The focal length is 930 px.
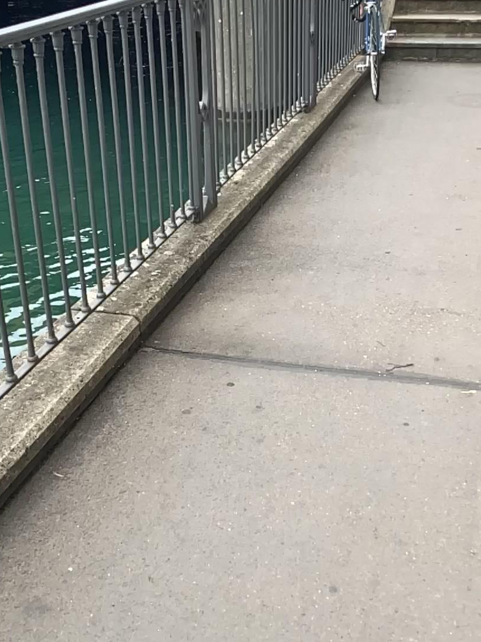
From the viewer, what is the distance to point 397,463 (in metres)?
2.62

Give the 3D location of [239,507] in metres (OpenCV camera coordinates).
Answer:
(0.00, 0.48, 2.45)

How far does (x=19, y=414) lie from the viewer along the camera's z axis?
8.59 ft

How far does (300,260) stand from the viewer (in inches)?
159

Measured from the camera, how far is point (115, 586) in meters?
2.18

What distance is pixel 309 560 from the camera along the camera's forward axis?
2.25 meters

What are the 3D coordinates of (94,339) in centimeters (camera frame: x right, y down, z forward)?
(-47, 6, 300)

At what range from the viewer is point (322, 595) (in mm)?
2137

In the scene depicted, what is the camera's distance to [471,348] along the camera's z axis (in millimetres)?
3246

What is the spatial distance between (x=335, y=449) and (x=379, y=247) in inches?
65.2

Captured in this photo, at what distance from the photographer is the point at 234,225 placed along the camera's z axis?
4.52 metres

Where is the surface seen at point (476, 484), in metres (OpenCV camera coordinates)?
(0.64, 0.44, 2.52)

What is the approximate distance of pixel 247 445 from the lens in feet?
8.94
